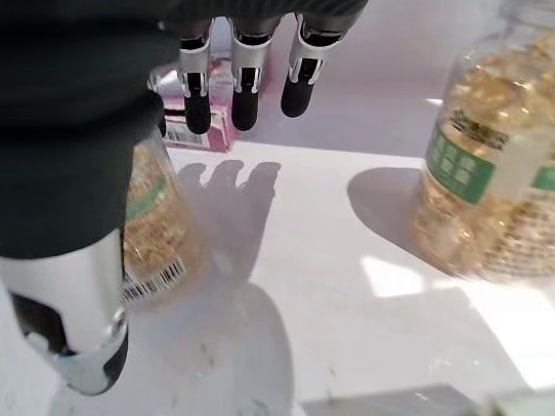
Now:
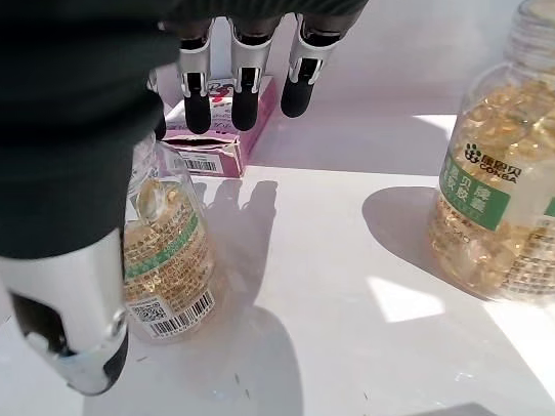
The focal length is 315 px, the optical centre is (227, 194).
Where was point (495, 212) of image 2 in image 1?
[478, 184]
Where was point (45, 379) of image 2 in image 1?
[8, 343]
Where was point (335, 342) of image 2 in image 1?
[306, 317]
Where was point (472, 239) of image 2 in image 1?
[454, 215]
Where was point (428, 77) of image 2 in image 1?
[428, 60]
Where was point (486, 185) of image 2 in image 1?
[472, 155]
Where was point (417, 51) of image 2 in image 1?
[418, 32]
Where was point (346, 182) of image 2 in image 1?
[334, 161]
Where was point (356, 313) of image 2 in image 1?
[331, 289]
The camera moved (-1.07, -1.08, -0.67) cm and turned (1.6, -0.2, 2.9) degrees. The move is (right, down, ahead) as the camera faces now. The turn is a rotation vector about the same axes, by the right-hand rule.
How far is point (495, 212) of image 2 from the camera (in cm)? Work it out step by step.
Match in image 1: (478, 184)
Lens distortion: small
With the camera's turn undone = (478, 184) rotated by (-1.6, 0.2, -2.9) degrees = (479, 180)
Parallax in y = 180 − 212 = -32 px
Pixels from centre = 180 − 194 = -14 px
Depth = (focal length × move down − pixels from centre × move ahead) ÷ parallax = (315 × (-1.08) − (-14) × (-0.67)) ÷ (-32) = (-340.2 − 9.38) ÷ (-32) = -349.58 ÷ (-32) = 10.9 cm
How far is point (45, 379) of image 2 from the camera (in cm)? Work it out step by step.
Match in image 1: (8, 343)
Lens distortion: small
With the camera's turn undone = (8, 343) rotated by (-1.6, 0.2, -2.9) degrees = (15, 365)
Parallax in x = 15 − 45 = -30 px
Pixels from centre = 15 − 227 = -212 px
Depth = (focal length × move right − pixels from centre × move ahead) ÷ parallax = (315 × (-1.07) − (-212) × (-0.67)) ÷ (-30) = (-337.05 − 142.04) ÷ (-30) = -479.09 ÷ (-30) = 16.0 cm
